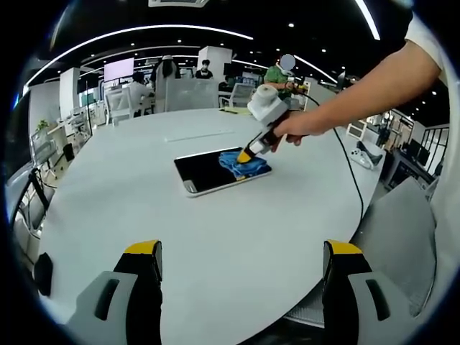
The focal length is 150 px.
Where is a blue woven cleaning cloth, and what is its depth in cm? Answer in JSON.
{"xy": [256, 167], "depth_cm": 39.3}
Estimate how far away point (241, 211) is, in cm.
28.9
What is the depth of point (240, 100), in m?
2.930
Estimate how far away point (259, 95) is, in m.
0.270
